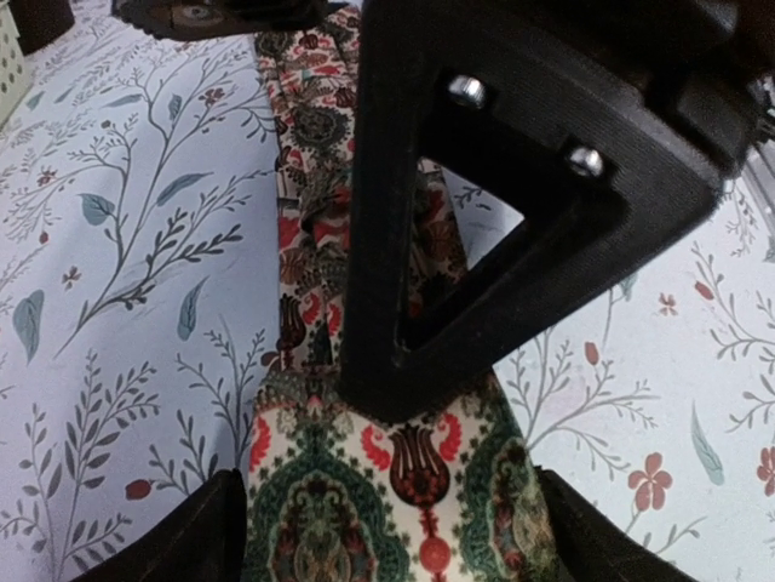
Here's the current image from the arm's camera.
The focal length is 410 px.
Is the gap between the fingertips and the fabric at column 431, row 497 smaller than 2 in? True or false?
True.

